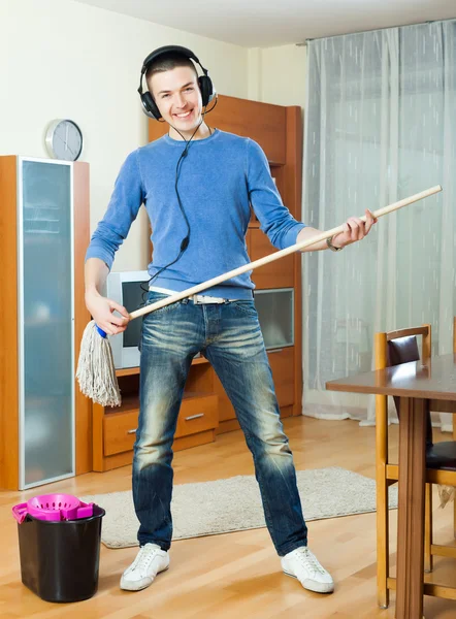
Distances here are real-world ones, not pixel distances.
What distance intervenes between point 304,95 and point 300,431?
217 centimetres

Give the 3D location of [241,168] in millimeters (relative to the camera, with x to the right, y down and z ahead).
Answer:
(40, -403, 2551)

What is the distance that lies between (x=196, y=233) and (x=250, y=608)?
107 cm

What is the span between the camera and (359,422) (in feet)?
17.9

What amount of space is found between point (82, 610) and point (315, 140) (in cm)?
377

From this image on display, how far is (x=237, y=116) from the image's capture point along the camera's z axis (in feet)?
17.3

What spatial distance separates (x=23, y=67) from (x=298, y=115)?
2.01 m

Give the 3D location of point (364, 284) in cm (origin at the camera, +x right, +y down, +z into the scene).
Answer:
(84, -16, 549)

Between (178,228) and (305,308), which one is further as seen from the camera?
(305,308)

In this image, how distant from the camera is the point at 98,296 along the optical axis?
2455 millimetres

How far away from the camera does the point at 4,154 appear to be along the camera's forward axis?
13.8 feet

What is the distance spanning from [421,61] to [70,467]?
307 cm

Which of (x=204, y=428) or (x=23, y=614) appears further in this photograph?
(x=204, y=428)

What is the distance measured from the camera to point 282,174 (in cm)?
569

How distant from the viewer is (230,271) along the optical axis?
2439 millimetres

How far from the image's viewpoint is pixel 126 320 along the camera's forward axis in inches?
95.5

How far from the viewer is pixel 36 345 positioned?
12.9ft

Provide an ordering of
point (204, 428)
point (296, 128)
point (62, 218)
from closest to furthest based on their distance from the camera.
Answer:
1. point (62, 218)
2. point (204, 428)
3. point (296, 128)

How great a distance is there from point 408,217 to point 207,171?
9.83 ft

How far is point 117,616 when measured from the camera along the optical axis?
2.46m

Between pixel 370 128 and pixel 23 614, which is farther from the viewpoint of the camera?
pixel 370 128

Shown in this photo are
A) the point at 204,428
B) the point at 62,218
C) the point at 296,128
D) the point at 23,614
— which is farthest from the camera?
the point at 296,128

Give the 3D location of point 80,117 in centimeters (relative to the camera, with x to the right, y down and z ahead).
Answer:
(-77, -100, 464)
